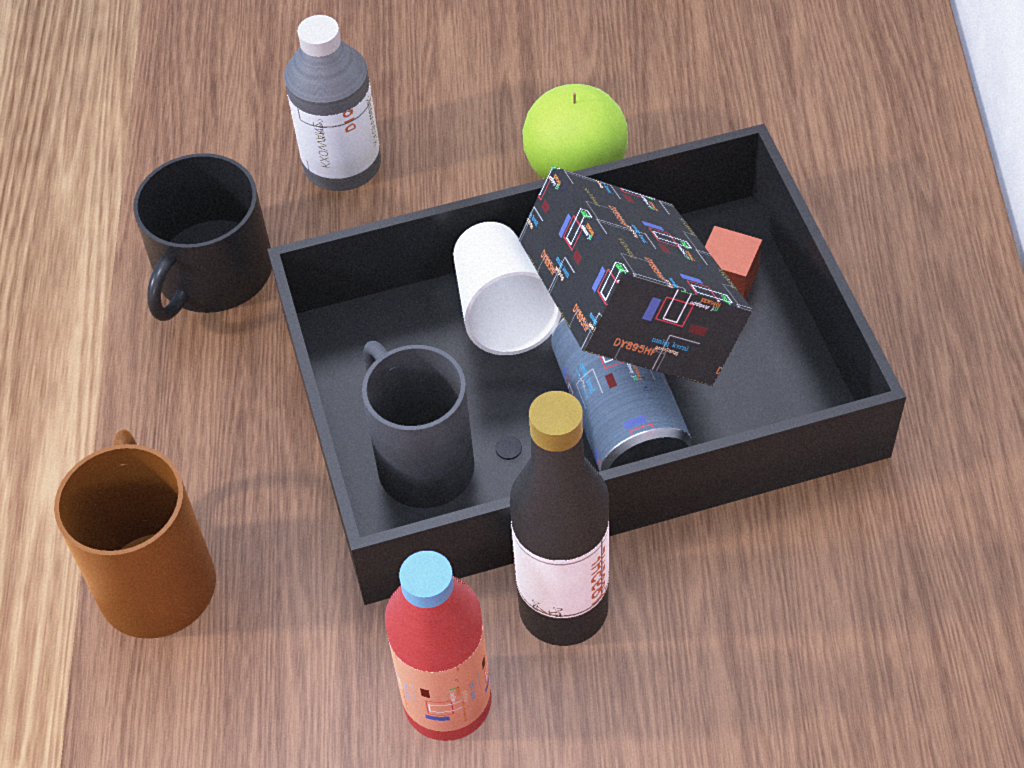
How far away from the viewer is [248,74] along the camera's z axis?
57.91 inches

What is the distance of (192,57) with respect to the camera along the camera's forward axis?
148.5cm

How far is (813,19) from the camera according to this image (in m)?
1.48

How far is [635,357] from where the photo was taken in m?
1.14

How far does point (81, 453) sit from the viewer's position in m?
2.31

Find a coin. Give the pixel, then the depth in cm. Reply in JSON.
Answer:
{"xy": [508, 448], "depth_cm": 124.2}

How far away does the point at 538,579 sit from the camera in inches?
42.95

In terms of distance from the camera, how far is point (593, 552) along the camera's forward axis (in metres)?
1.07

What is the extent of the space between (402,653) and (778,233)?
0.48 m

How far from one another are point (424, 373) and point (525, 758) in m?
0.27

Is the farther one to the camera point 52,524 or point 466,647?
point 52,524

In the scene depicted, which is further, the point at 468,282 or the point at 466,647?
the point at 468,282

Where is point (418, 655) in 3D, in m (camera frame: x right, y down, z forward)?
(-0.055, 0.158, 1.027)

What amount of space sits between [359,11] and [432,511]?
1.660ft

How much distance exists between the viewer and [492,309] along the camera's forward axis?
1.28 meters

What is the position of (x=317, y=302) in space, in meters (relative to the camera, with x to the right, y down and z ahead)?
(-0.146, -0.061, 1.318)

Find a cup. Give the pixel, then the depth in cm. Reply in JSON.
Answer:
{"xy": [507, 301], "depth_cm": 128.7}

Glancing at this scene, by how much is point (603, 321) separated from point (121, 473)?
32.9cm

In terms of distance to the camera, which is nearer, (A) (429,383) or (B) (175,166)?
(A) (429,383)
